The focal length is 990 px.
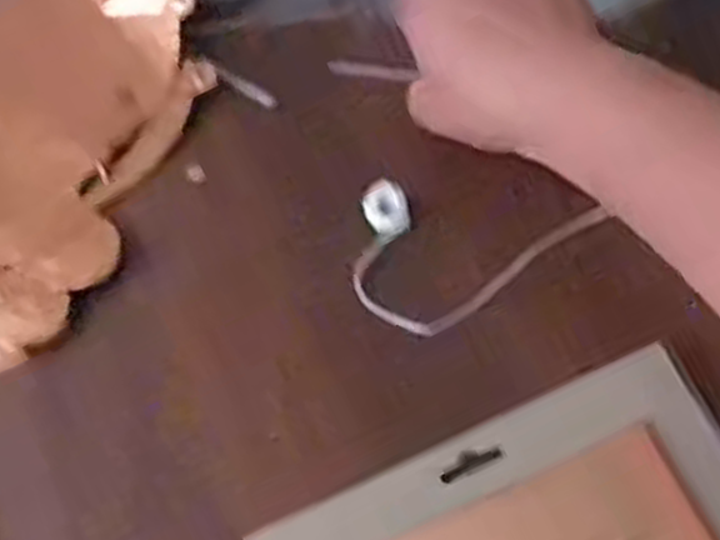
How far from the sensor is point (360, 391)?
1.396ft

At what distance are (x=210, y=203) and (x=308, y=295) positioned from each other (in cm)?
6.6

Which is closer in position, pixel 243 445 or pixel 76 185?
pixel 243 445

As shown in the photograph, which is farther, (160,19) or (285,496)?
(160,19)

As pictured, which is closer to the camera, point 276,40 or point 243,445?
point 243,445

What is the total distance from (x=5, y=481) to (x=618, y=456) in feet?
0.825

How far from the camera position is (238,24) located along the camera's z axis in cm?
49.9

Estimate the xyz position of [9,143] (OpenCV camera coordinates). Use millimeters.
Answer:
(-161, -57, 473)

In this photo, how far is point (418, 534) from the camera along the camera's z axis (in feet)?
1.282

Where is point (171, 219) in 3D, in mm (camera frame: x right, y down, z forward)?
(-86, -23, 465)

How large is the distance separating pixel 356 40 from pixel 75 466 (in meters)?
0.244

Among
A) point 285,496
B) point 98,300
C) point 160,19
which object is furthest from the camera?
point 160,19

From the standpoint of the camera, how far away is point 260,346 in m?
0.438

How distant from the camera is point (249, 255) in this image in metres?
0.456

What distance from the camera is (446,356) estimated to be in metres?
0.429

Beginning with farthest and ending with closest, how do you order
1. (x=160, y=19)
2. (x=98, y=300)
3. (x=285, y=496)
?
(x=160, y=19) > (x=98, y=300) > (x=285, y=496)

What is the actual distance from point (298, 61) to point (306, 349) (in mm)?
148

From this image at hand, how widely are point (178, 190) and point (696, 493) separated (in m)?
0.267

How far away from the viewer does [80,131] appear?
47.5 centimetres

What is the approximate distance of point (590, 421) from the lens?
40.4 centimetres

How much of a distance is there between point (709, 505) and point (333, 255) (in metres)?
0.196

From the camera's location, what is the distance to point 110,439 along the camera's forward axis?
1.366 feet

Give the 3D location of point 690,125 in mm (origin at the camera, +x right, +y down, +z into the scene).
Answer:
(118, -51, 352)
